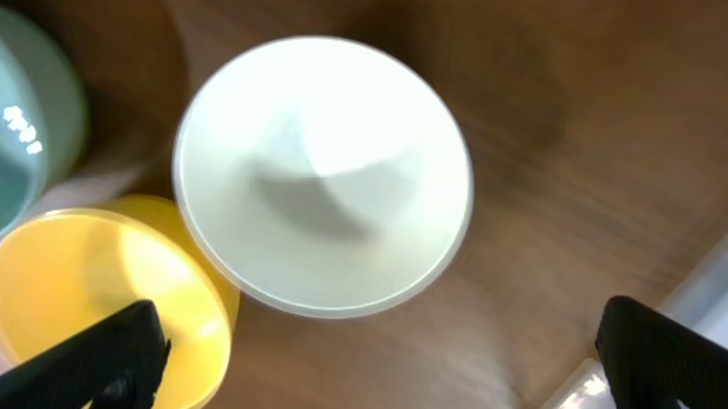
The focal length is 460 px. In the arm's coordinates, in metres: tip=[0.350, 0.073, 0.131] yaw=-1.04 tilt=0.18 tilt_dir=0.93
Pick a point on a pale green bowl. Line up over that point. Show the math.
Pale green bowl: pixel (10, 127)
Spot straight below the gripper: (404, 157)
Offset right in the picture: about -0.205 m
Offset up in the picture: about 0.008 m
Picture right, in the arm's axes = (cos(yaw), sin(yaw)) = (cos(-1.04), sin(-1.04)) = (0.506, -0.862)
Picture up, in the arm's axes = (-sin(yaw), cos(yaw)) = (0.862, 0.506)
Move = offset right * picture right + offset up * picture up = -0.205 * (0.506, -0.862) + 0.008 * (0.862, 0.506) = (-0.097, 0.181) m
New position = tip + move = (0.350, 0.073) + (-0.097, 0.181) = (0.253, 0.254) m
Length of the move = sqrt((-0.097)^2 + 0.181^2) = 0.205 m
Lined up to begin with (within 0.02 m)? 0.205 >= 0.02, so no
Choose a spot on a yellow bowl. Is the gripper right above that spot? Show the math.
Yellow bowl: pixel (85, 260)
Spot straight below the gripper: (404, 157)
Offset right in the picture: about -0.176 m
Offset up in the picture: about -0.066 m
Picture right, in the arm's axes = (cos(yaw), sin(yaw)) = (cos(-1.04), sin(-1.04)) = (0.506, -0.862)
Picture up, in the arm's axes = (-sin(yaw), cos(yaw)) = (0.862, 0.506)
Move = offset right * picture right + offset up * picture up = -0.176 * (0.506, -0.862) + (-0.066) * (0.862, 0.506) = (-0.146, 0.118) m
New position = tip + move = (0.350, 0.073) + (-0.146, 0.118) = (0.204, 0.191) m
Length of the move = sqrt((-0.146)^2 + 0.118^2) = 0.188 m
Lined up (within 0.02 m)? 0.188 >= 0.02, so no
